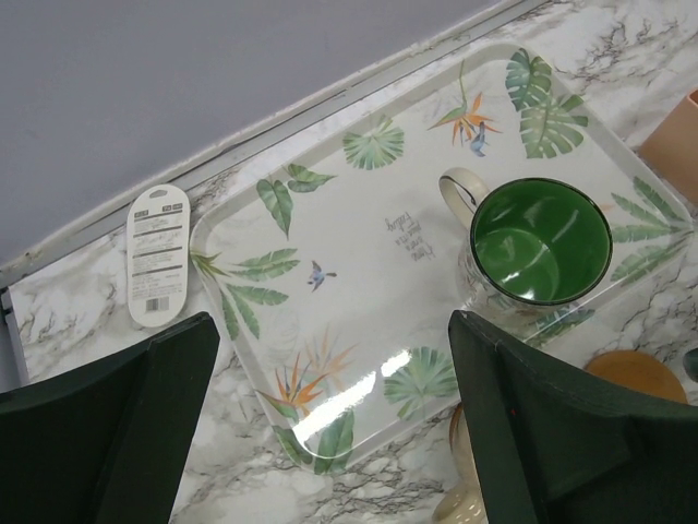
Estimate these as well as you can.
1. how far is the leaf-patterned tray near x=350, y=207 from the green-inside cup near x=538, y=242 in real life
19.5 centimetres
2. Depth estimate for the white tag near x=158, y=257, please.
47.2 centimetres
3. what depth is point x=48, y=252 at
52.6 centimetres
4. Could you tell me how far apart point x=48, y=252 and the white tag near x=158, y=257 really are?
17.2 centimetres
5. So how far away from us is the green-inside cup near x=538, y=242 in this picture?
41.4 centimetres
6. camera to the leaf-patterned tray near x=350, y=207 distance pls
46.7 centimetres
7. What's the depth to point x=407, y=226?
45.2 centimetres
